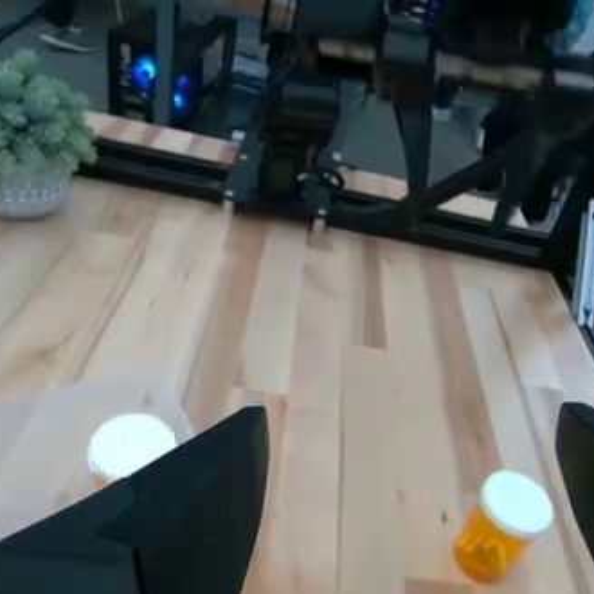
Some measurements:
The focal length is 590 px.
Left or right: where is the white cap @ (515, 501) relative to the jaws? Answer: right
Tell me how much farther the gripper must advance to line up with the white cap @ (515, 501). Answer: 205 mm
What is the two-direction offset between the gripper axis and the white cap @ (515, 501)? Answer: 81 mm right and 167 mm down
